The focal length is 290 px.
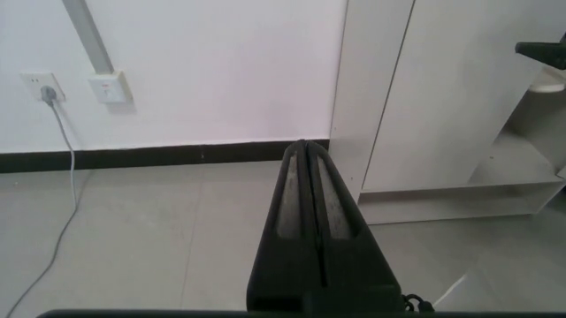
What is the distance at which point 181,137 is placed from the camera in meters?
0.852

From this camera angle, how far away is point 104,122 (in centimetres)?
79.8

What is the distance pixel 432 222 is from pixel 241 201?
0.541m

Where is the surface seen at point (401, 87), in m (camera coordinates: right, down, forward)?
(0.207, -0.129, 0.486)

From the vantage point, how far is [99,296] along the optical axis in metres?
0.643

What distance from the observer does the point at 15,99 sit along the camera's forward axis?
29.00 inches

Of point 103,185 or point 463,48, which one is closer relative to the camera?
point 463,48

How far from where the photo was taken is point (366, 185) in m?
0.655

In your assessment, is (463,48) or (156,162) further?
(156,162)

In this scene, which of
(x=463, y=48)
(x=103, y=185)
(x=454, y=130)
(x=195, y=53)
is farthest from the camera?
(x=103, y=185)

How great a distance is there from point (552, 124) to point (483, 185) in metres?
0.234

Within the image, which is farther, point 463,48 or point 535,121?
point 535,121

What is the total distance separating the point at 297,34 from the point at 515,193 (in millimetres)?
782

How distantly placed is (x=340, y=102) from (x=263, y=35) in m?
0.258

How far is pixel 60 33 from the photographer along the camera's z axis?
0.648m

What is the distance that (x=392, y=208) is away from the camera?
800 millimetres

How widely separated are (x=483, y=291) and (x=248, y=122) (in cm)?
73.1

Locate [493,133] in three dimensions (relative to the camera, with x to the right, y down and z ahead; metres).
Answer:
(0.440, -0.060, 0.582)

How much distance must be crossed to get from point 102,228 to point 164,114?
1.133ft

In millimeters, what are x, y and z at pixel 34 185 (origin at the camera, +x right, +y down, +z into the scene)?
(-721, 68, 848)

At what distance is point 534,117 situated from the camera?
74.8 cm

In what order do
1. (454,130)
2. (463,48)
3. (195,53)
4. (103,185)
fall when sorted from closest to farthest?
(463,48) < (454,130) < (195,53) < (103,185)

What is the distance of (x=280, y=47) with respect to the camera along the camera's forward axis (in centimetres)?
71.1
